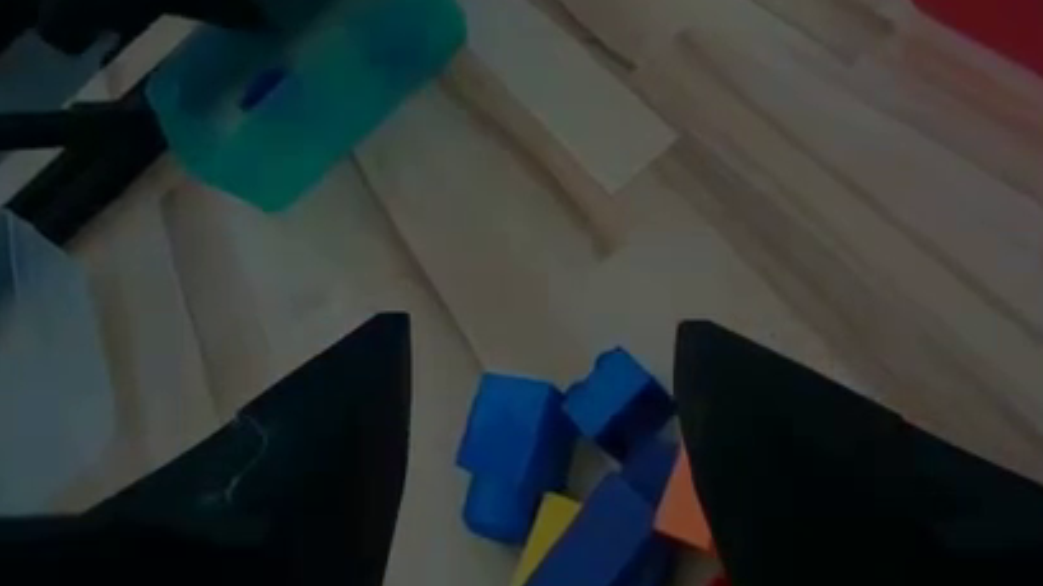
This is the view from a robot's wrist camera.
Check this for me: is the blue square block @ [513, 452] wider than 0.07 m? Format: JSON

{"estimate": false}

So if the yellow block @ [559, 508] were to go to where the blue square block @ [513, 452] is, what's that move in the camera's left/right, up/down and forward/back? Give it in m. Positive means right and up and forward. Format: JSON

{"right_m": -0.016, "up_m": 0.019, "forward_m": 0.005}

